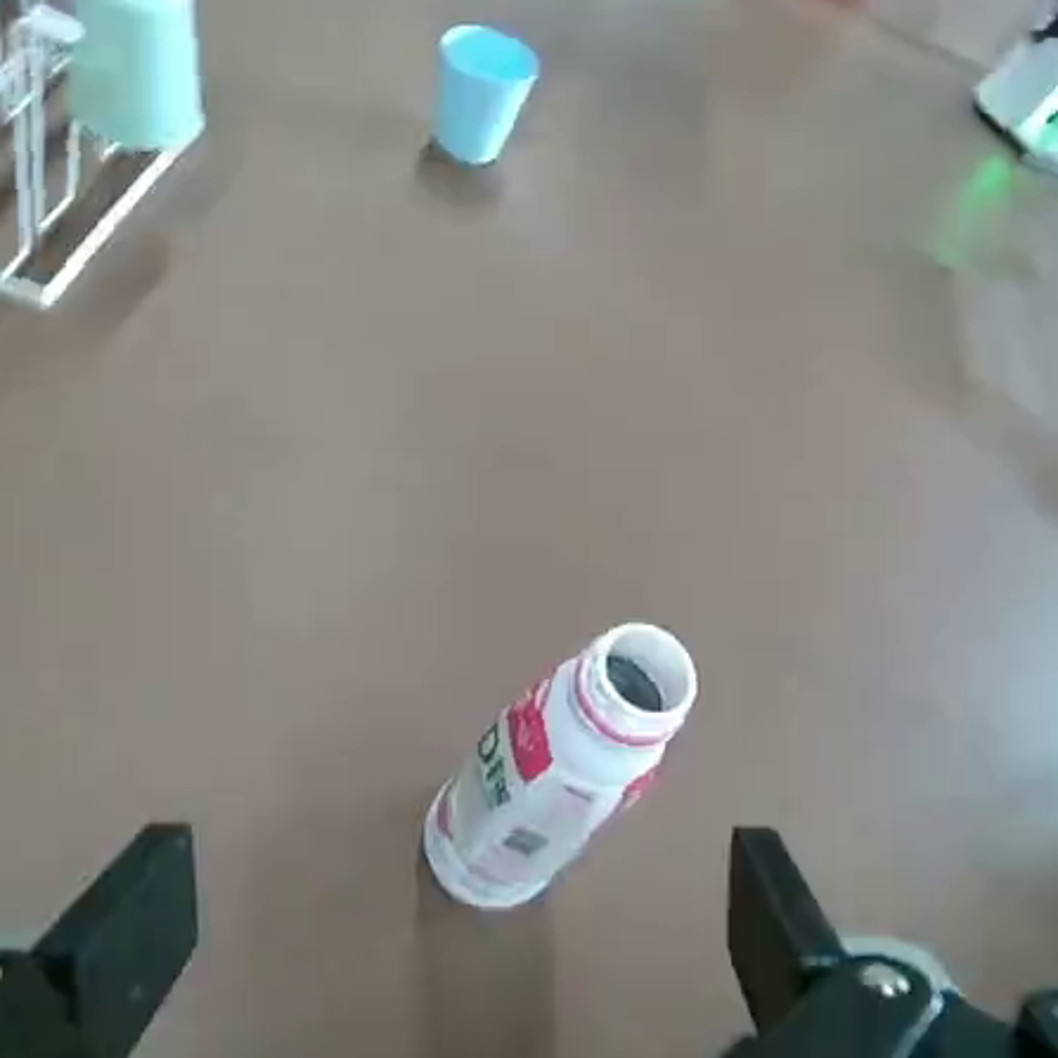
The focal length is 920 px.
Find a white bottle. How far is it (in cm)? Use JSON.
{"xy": [573, 753], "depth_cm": 31.4}
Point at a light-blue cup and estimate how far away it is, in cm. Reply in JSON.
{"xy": [491, 69], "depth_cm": 75.7}
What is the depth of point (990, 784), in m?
0.569
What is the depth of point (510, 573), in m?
0.549
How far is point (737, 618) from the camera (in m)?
0.583
